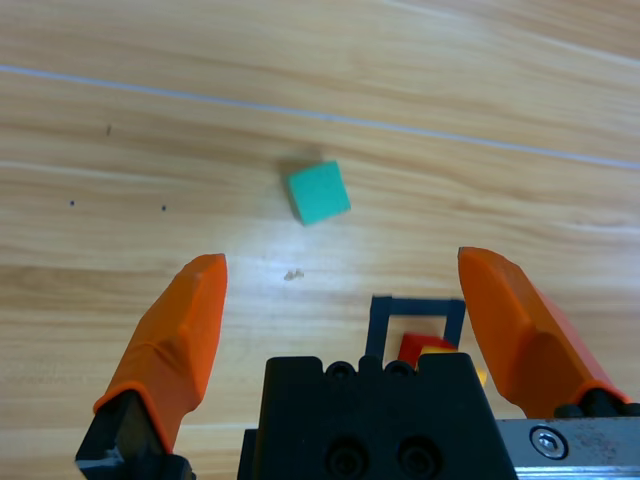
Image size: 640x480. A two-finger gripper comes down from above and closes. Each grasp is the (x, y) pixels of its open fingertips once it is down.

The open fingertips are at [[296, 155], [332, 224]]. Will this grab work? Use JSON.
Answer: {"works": true}

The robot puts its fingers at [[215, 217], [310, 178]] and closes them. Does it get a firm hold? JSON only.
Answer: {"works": false, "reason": "finger_hits_object"}

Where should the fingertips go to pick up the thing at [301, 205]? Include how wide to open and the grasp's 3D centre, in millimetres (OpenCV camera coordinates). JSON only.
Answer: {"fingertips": [[277, 204], [346, 178]], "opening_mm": 62, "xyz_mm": [-6, -43, 329]}

